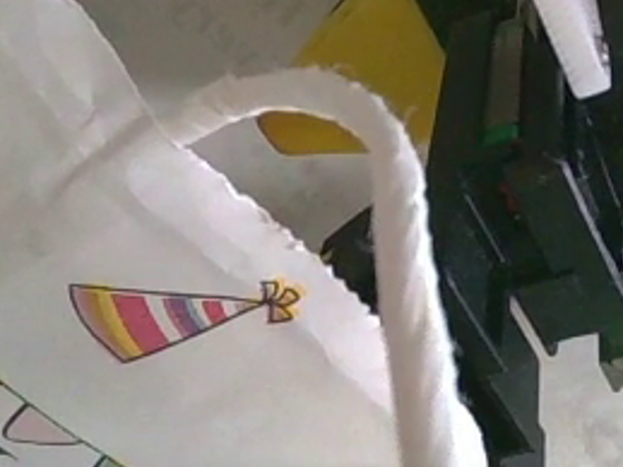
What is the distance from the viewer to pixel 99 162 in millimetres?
109

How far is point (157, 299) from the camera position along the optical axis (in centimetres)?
11.9

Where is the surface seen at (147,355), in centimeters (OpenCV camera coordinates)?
(-2.0, 1.6, 12.6)

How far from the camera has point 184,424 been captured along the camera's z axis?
0.441 feet

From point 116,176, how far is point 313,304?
0.092 feet

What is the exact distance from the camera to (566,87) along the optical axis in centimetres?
15.0

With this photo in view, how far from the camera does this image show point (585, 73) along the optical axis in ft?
0.49

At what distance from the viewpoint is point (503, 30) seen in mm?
168

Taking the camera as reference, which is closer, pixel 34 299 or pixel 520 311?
pixel 34 299

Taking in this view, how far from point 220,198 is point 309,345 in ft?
0.08

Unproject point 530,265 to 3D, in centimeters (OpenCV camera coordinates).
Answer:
(3.6, 0.5, 15.0)

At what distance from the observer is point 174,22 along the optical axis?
263 millimetres

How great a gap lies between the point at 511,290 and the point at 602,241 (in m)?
0.02

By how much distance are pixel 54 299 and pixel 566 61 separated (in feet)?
0.28

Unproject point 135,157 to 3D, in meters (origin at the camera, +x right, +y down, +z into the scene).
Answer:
(-0.019, -0.008, 0.107)

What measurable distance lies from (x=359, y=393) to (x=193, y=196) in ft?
0.12

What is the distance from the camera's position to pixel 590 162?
15.1 centimetres

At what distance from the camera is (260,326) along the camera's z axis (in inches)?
4.74
